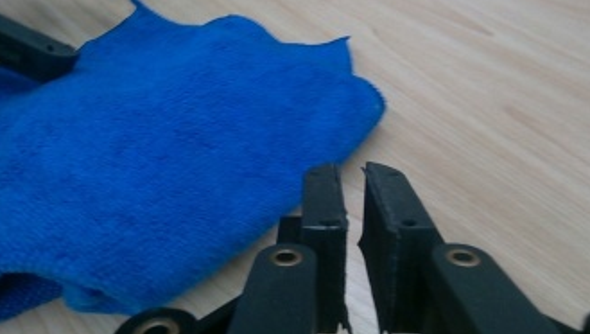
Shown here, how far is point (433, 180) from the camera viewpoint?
176mm

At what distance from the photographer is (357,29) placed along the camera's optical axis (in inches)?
9.37

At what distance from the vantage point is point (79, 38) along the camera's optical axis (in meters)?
0.232

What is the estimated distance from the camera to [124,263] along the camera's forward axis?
0.114 m

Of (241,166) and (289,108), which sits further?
(289,108)

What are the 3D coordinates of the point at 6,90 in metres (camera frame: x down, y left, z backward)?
(-0.034, 0.127, -0.178)

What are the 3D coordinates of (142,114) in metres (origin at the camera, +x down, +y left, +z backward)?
(-0.020, 0.058, -0.153)

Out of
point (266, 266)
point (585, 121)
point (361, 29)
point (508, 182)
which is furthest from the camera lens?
point (361, 29)

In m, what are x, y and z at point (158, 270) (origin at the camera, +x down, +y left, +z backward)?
(0.029, 0.038, -0.111)

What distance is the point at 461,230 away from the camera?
0.161 meters

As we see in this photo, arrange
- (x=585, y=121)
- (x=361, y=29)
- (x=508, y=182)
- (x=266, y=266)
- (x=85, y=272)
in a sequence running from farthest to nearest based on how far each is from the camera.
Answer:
1. (x=361, y=29)
2. (x=585, y=121)
3. (x=508, y=182)
4. (x=85, y=272)
5. (x=266, y=266)

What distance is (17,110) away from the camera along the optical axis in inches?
6.19

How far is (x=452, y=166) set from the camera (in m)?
0.180

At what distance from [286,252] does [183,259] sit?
0.062 m

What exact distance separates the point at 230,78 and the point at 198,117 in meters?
0.027

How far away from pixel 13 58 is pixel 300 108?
0.124 m

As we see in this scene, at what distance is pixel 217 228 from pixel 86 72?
112 mm

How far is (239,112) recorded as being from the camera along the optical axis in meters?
0.161

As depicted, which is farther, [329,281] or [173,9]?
[173,9]

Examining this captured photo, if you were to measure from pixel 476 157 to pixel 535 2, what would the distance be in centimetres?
15.3

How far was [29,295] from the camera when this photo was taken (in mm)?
142

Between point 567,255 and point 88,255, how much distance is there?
178 millimetres

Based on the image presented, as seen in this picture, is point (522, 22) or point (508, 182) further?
point (522, 22)
